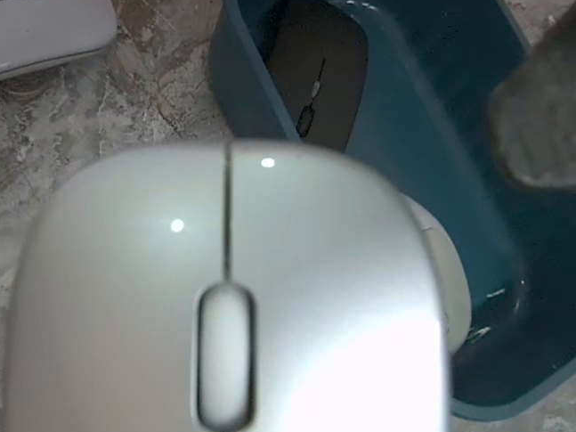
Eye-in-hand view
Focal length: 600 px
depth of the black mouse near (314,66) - 0.330m
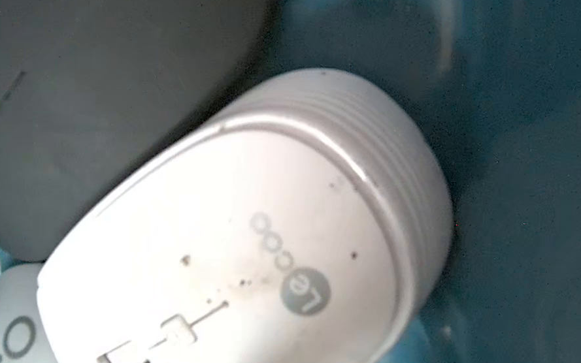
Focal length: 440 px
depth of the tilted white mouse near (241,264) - 0.082m
